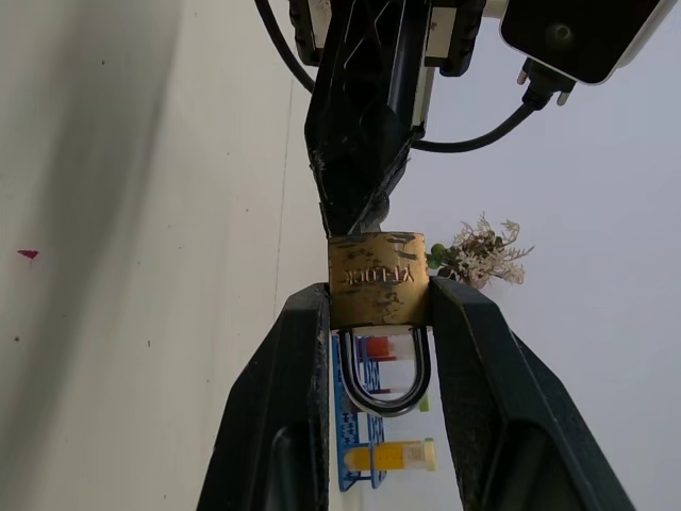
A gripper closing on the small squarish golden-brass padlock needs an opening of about 0.9 inches.
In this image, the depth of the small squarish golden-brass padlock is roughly 3.9 inches.
